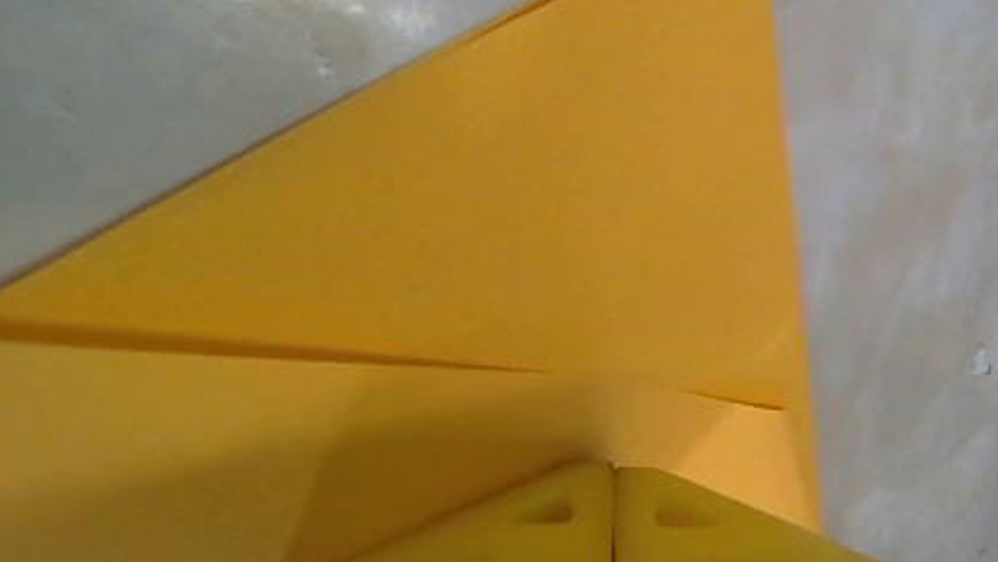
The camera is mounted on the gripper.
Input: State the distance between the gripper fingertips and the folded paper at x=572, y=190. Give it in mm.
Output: approx 35 mm
